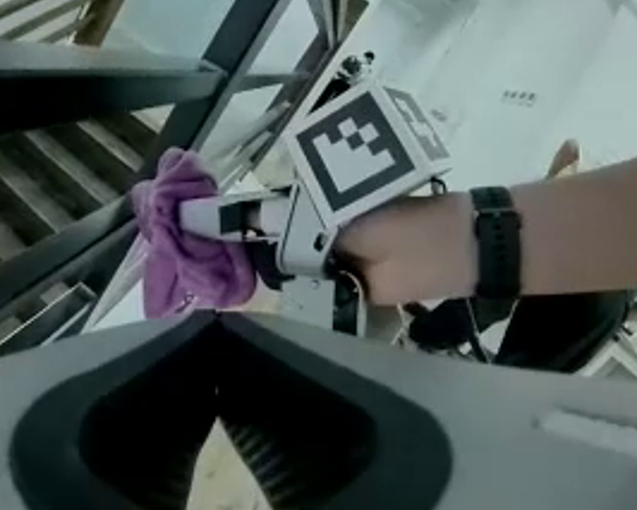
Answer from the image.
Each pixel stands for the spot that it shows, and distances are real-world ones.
> Kindly provide the distance between point (278, 286) and point (310, 164). Tell me briefly.
Just about 10.6 centimeters.
> Please tell me the depth of point (413, 144) as seen from the camera. Answer in a sentence.
That's 19.2 centimeters.
> depth from camera for point (101, 238)
Answer in a sentence.
I'd say 31.8 centimeters.
